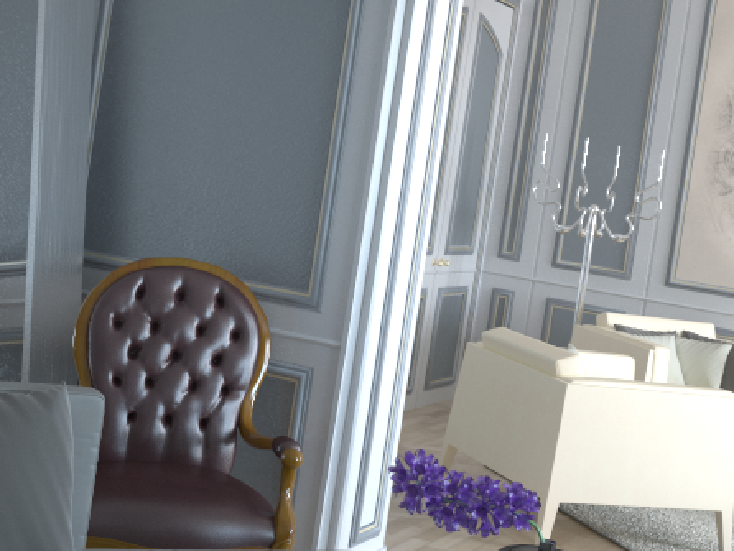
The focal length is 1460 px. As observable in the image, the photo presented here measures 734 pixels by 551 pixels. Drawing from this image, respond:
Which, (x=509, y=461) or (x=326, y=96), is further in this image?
(x=509, y=461)

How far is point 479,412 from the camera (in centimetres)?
517

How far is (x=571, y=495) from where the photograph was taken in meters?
4.66

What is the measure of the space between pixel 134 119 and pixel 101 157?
15 cm

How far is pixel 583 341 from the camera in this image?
653 cm

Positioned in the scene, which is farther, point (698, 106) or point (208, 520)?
point (698, 106)

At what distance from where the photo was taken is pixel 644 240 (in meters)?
7.19

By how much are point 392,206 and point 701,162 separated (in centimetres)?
362

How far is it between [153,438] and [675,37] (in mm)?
4281

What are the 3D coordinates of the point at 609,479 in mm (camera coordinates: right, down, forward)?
(781, 654, 4707)

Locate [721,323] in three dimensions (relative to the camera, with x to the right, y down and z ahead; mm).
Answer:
(1720, 231, 7039)

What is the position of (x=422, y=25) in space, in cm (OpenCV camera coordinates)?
(14, -66, 380)

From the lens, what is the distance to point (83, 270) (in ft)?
13.7

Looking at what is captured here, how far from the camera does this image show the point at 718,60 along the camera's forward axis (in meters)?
7.02

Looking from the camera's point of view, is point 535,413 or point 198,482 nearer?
point 198,482

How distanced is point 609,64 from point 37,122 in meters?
4.03

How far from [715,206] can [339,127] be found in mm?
3667

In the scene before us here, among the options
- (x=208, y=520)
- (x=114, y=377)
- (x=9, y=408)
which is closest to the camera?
(x=9, y=408)

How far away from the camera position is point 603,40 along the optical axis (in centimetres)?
726

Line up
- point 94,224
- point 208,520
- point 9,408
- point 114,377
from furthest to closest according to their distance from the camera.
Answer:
point 94,224 > point 114,377 > point 208,520 > point 9,408

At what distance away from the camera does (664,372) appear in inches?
238

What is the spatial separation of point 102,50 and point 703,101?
378 centimetres

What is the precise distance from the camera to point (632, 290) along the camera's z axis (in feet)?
23.7
